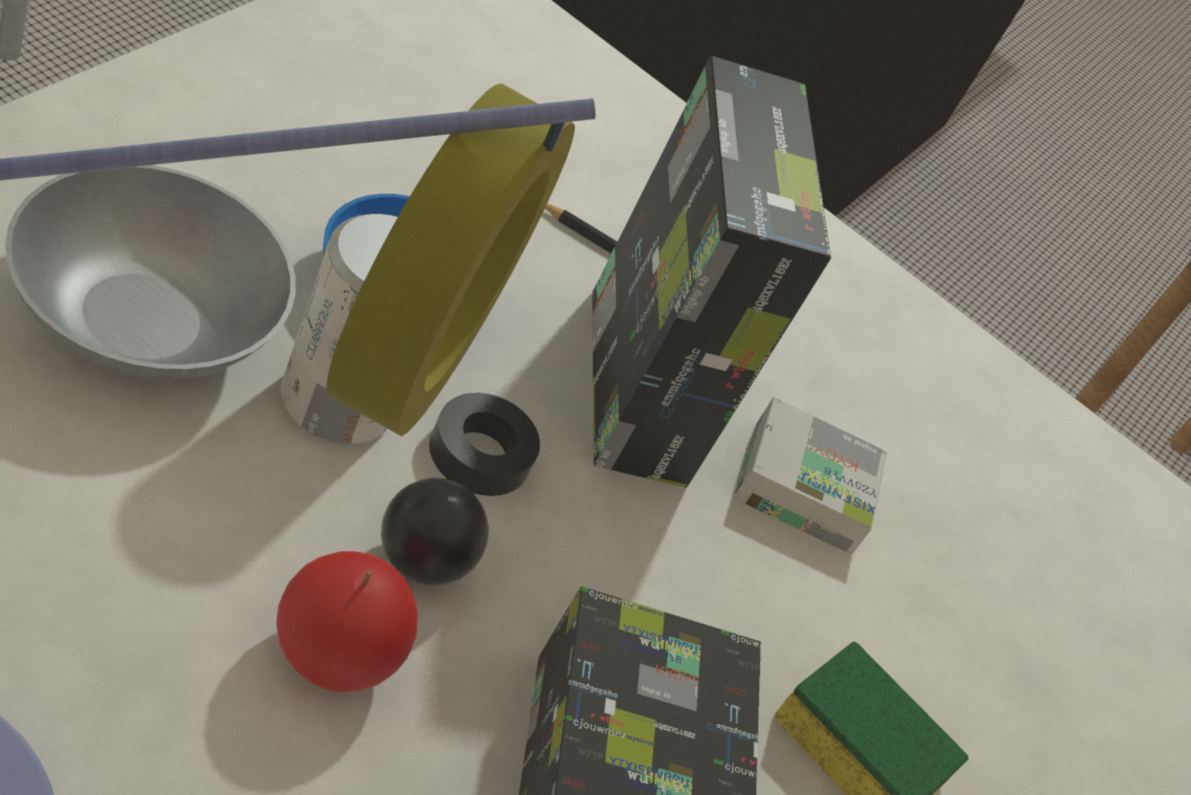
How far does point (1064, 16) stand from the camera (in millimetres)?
3044

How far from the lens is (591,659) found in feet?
2.732

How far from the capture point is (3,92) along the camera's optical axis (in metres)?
1.968

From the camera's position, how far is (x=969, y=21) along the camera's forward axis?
2229 millimetres

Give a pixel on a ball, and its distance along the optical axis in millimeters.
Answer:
[434, 532], 873 millimeters

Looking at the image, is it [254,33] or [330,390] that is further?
[254,33]

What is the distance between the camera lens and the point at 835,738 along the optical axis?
909mm

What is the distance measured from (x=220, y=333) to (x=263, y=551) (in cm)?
14.6

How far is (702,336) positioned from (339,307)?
198mm

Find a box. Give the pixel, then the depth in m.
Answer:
[705, 273], 0.900 m

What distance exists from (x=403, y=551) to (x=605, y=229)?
36.0cm

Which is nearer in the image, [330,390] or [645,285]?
[330,390]

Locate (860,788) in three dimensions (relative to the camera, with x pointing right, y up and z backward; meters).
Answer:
(0.141, -0.208, -0.908)

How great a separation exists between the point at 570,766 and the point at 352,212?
40.7cm

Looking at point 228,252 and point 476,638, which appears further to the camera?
point 228,252

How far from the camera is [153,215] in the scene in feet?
3.239

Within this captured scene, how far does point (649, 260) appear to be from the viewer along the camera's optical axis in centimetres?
100.0

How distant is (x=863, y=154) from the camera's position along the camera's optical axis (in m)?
2.245

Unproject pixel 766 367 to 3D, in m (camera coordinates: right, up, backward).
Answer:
(0.113, 0.020, -1.128)
